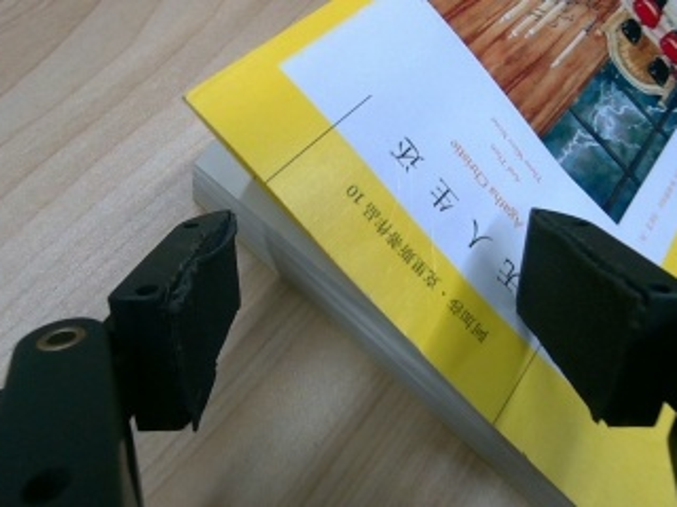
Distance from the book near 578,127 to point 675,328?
83 mm
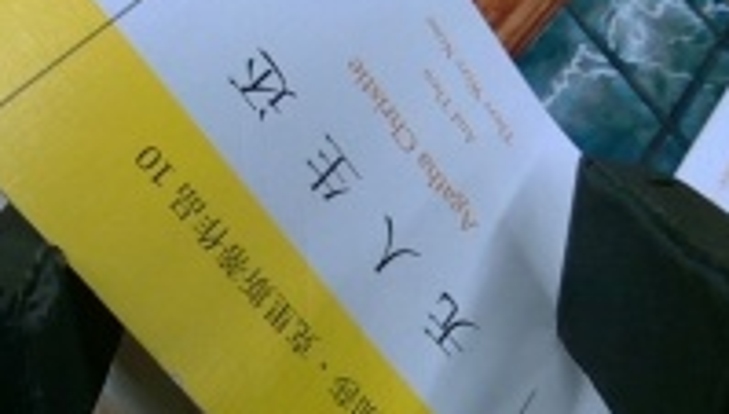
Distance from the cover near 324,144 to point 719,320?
52 mm
